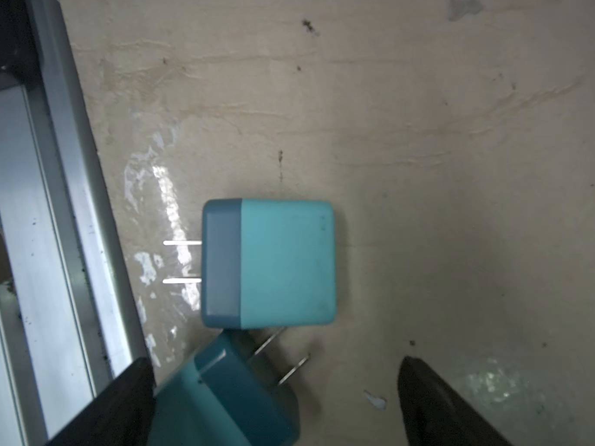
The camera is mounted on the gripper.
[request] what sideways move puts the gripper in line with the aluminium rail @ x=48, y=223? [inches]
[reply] left 3.9 inches
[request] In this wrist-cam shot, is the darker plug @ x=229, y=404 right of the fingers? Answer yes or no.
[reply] no
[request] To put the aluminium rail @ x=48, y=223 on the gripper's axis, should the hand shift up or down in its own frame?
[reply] up
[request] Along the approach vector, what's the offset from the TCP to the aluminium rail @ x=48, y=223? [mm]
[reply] 45 millimetres
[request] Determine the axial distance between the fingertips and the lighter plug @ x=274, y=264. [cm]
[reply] 1.7 centimetres
